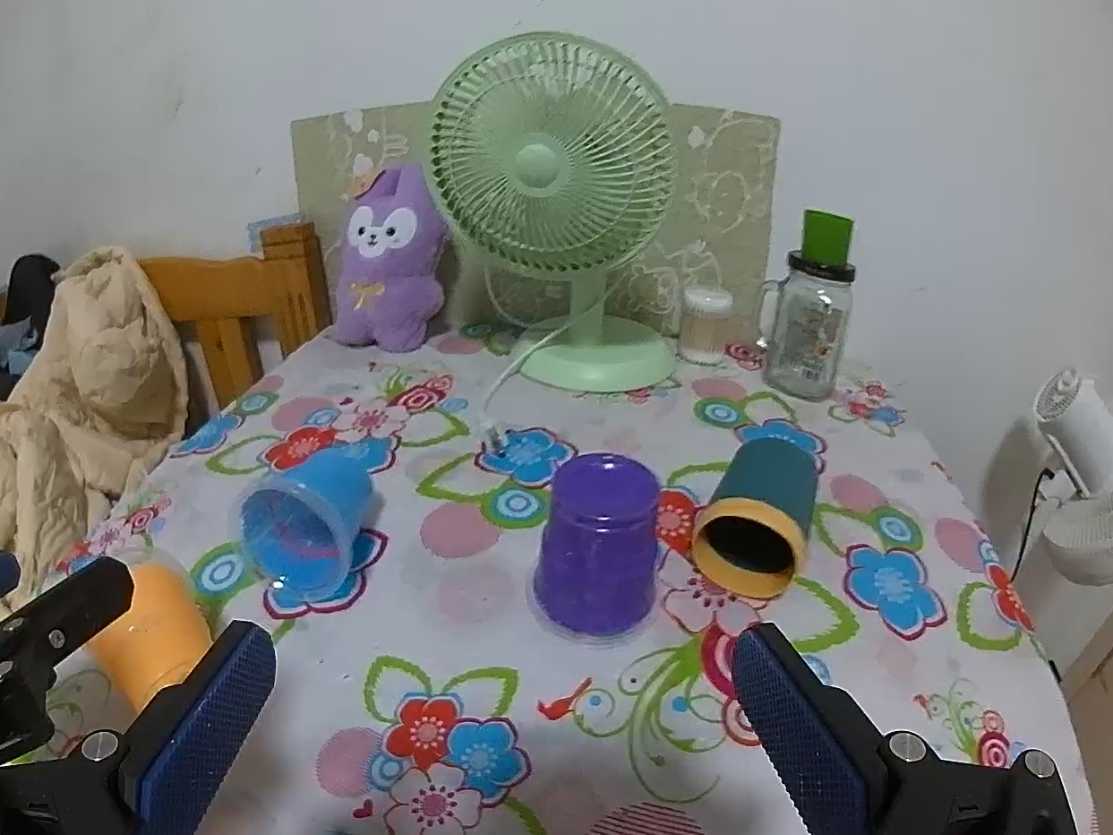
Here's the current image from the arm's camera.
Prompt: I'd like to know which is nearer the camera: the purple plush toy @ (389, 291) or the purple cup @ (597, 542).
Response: The purple cup.

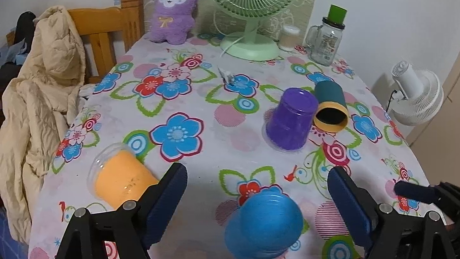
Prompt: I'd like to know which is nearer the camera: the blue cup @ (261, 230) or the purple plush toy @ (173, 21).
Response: The blue cup.

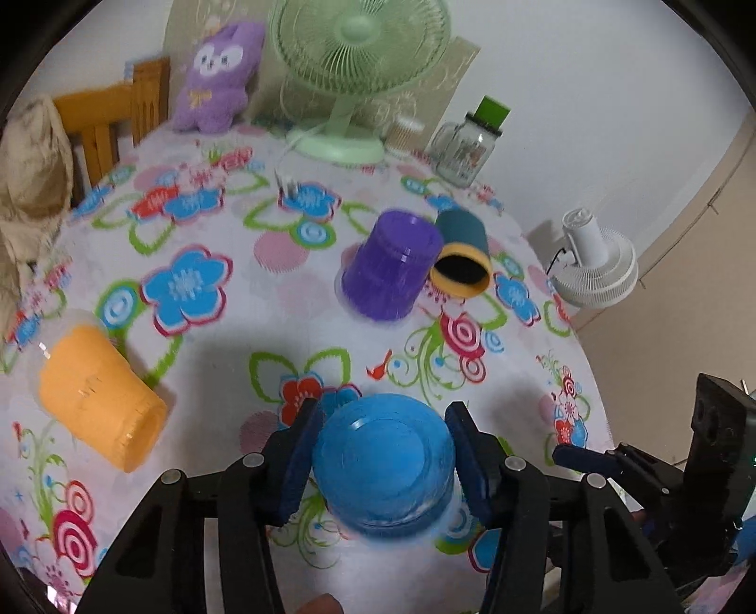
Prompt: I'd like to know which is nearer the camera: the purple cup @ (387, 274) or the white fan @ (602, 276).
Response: The purple cup.

